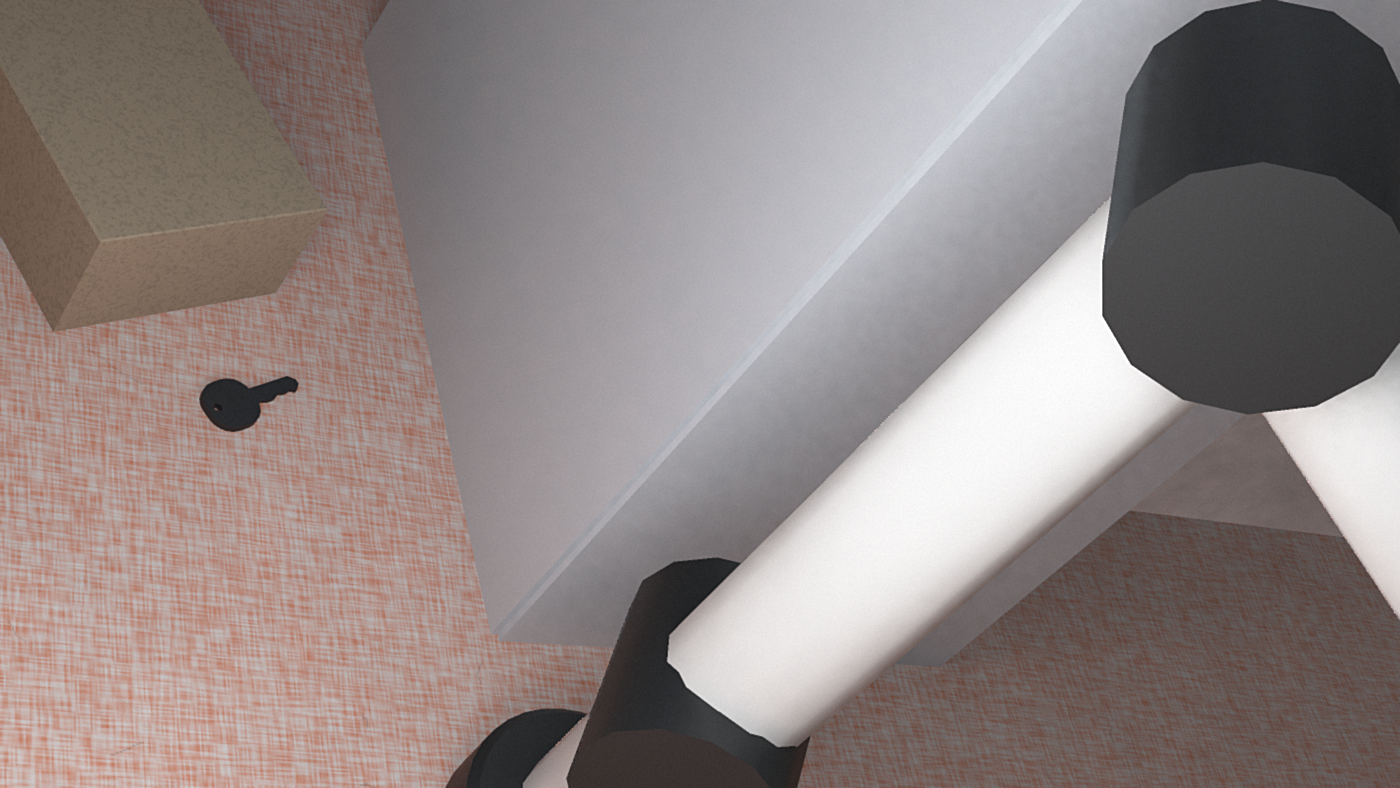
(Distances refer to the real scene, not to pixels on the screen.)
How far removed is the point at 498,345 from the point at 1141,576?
0.464m

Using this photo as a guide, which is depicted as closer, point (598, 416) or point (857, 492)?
point (857, 492)

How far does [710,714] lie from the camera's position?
2.353 feet

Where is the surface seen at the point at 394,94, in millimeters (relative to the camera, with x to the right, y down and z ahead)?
(-162, -159, 1060)

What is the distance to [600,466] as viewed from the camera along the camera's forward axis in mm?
844

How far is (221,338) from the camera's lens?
923 millimetres

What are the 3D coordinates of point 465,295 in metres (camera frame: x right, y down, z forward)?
(-0.113, -0.047, 0.965)

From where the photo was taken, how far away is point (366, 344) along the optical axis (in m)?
0.970

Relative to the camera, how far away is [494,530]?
0.913 metres

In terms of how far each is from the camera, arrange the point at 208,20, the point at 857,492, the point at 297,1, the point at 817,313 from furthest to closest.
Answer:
the point at 297,1 → the point at 208,20 → the point at 817,313 → the point at 857,492

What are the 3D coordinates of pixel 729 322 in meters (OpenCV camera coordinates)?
(0.011, -0.028, 0.779)

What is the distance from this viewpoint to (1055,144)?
2.306 feet

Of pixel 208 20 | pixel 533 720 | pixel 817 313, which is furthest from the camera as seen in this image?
pixel 208 20

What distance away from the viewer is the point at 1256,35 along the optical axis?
1.862 feet

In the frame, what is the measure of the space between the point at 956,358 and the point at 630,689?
0.189 metres

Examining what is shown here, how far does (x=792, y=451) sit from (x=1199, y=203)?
32.7 centimetres

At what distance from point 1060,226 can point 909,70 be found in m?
0.089

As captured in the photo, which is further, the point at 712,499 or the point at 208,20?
the point at 208,20

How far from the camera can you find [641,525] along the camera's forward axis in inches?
33.49

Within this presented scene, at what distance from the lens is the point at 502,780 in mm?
816

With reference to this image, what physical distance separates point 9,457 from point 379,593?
167mm

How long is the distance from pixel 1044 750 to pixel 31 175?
58.2cm

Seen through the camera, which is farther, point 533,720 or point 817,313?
point 533,720
